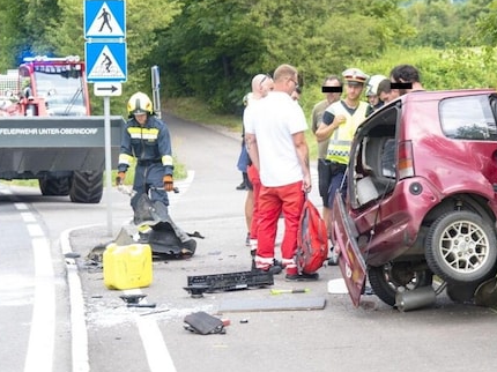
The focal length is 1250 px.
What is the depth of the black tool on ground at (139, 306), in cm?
1024.2
